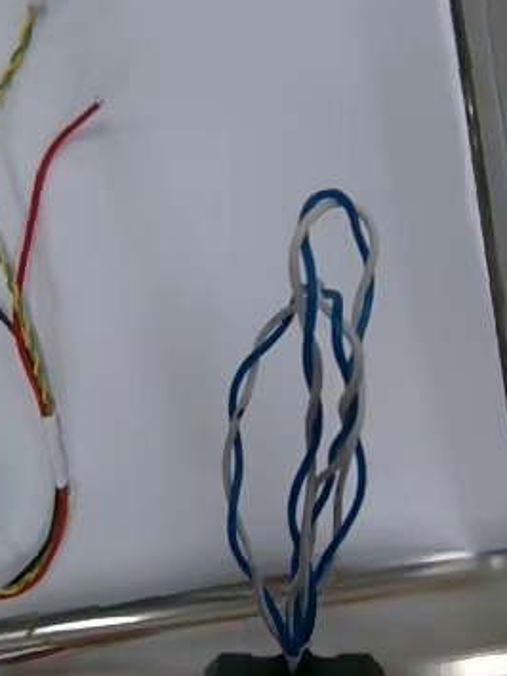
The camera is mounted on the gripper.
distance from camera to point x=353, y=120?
It's 7.8 inches away.
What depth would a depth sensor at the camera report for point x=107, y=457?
Roughly 9.2 inches.
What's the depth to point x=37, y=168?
Somewhere near 8.2 inches.
